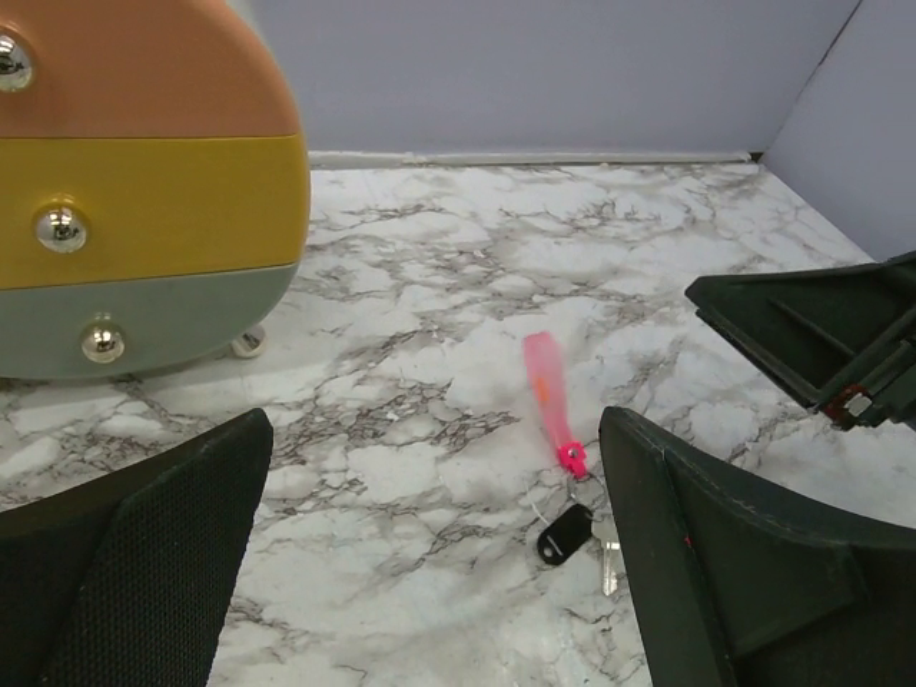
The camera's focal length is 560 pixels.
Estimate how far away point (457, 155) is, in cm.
64.1
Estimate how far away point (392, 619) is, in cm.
30.2
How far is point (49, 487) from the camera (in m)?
0.309
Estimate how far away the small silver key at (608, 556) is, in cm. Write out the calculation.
Actual span ≈ 4.5 cm
Endpoints: (602, 520), (615, 592)
Span in pixels = √((615 - 602)² + (592 - 520)²) = 73 px
Depth = focal length × actual span / span in pixels = 560 × 4.5 / 73 = 34.5 cm
